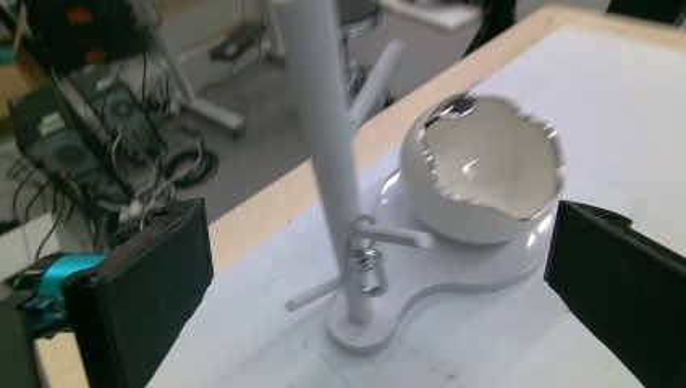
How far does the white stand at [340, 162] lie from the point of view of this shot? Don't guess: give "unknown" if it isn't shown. 0.5 feet.
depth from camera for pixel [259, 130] 5.6 feet.
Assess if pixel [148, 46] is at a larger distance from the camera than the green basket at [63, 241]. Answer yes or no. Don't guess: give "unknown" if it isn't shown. unknown
